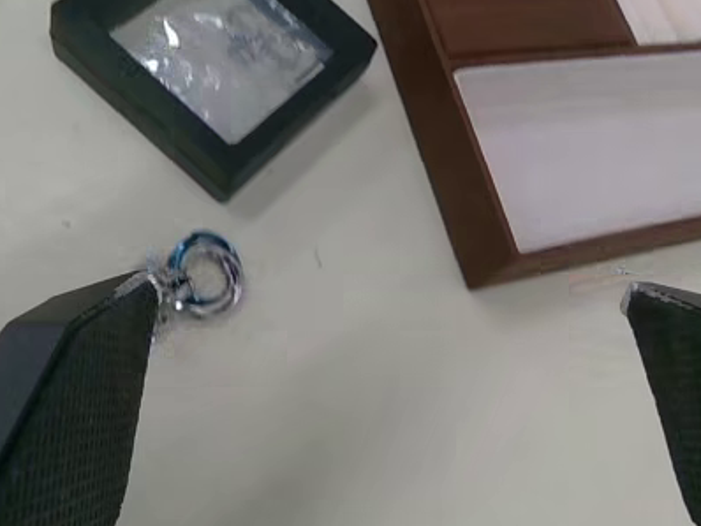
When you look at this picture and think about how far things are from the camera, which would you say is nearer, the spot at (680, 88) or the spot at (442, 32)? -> The spot at (442, 32).
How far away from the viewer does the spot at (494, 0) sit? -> Roughly 0.217 m.
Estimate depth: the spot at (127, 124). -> Roughly 0.195 m.
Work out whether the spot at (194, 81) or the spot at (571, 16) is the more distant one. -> The spot at (571, 16).
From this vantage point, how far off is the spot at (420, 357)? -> Roughly 0.200 m.
